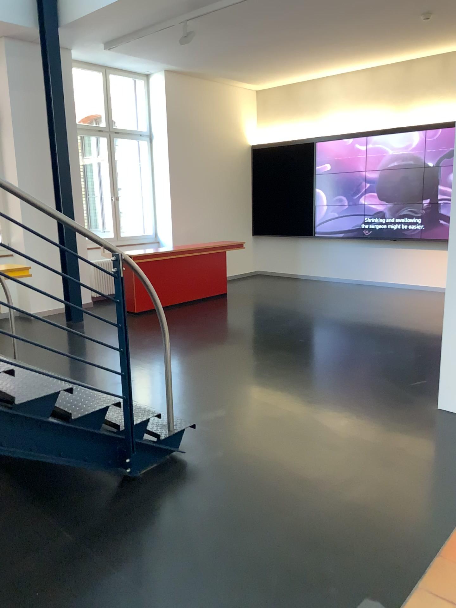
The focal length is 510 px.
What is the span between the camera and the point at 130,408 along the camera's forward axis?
293 centimetres

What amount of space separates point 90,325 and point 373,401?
2.45 meters

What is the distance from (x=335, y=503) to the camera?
2.73m

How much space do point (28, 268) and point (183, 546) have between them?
4.89ft

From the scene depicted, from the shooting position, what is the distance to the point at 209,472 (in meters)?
3.06

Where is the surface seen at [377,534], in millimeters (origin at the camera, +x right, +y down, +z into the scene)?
(736, 1158, 2475)

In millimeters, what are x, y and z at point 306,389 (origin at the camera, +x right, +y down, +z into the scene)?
(675, 784, 4309)

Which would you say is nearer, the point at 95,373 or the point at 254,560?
the point at 254,560

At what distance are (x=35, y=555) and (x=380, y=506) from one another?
1.74m

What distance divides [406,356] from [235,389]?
5.99ft

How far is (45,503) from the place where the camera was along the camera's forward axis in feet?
9.07

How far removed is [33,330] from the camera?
2367 millimetres

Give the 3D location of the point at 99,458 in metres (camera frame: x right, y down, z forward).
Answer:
(-0.69, 0.88, 2.76)

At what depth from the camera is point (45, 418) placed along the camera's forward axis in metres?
2.63

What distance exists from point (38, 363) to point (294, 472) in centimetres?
162

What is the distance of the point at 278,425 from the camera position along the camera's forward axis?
367cm

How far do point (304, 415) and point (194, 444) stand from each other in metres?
0.90

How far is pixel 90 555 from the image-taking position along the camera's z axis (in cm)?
236

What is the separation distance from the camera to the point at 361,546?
2393mm
